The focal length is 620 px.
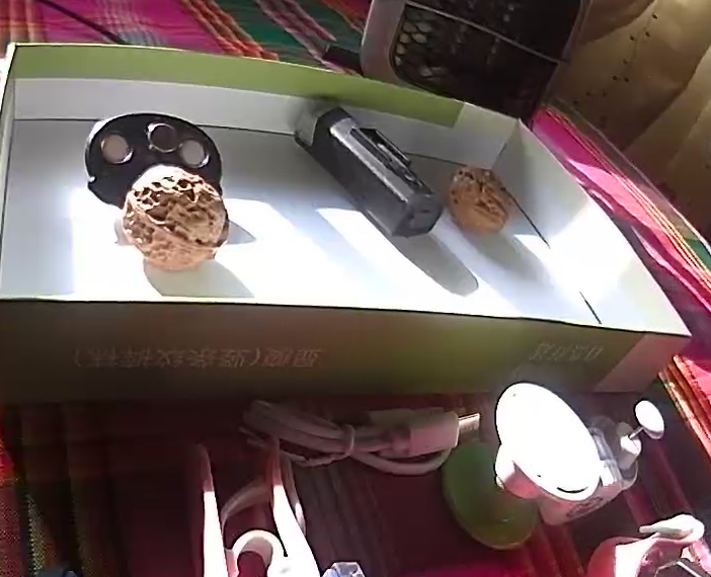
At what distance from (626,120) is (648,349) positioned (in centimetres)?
67.6

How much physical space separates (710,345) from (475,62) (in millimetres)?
201

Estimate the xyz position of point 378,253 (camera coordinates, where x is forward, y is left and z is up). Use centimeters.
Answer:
(23.0, -0.9, 1.3)

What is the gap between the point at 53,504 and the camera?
11.8 cm

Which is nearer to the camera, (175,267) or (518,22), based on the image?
(175,267)

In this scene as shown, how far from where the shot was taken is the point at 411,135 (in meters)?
0.296

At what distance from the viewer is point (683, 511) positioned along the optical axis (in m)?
0.204

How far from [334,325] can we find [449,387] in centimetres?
5.5

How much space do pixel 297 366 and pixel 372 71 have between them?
0.248 meters

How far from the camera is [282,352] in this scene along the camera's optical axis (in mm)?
147

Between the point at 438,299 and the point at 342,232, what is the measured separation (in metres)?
0.042

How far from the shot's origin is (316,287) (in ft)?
0.663

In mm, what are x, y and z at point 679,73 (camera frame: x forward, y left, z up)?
(726, -445, 303)

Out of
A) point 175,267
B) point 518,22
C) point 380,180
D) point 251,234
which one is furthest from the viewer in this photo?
point 518,22

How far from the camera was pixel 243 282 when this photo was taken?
190mm

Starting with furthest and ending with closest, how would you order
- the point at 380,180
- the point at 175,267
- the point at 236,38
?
1. the point at 236,38
2. the point at 380,180
3. the point at 175,267

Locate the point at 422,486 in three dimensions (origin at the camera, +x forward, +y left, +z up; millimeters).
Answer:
(162, -19, -52)

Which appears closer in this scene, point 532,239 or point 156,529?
point 156,529

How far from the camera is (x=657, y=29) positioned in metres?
0.728

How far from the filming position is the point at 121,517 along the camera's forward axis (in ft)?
0.403

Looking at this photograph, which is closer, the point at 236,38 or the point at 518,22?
the point at 518,22

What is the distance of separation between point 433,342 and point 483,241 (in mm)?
118

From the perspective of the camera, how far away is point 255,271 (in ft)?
0.644
